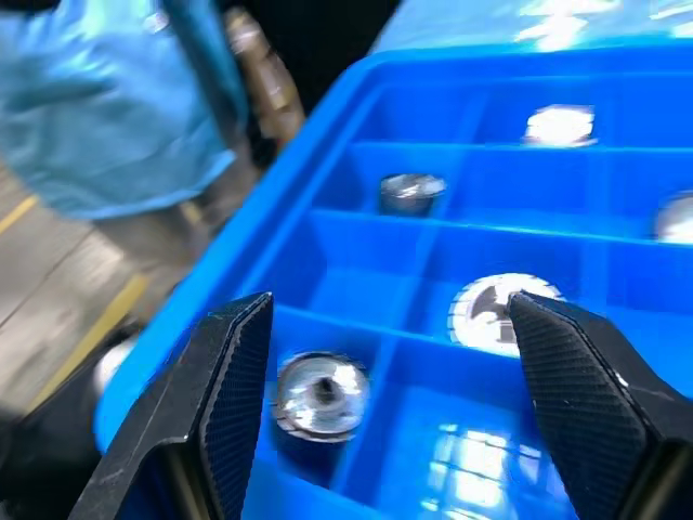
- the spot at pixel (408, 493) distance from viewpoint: 5in.
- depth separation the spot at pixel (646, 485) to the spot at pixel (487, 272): 4in.
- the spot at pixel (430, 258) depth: 7in.
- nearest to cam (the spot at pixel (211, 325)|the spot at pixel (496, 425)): The spot at pixel (211, 325).
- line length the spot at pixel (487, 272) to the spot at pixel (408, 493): 3in.
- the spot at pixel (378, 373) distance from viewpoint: 5in.
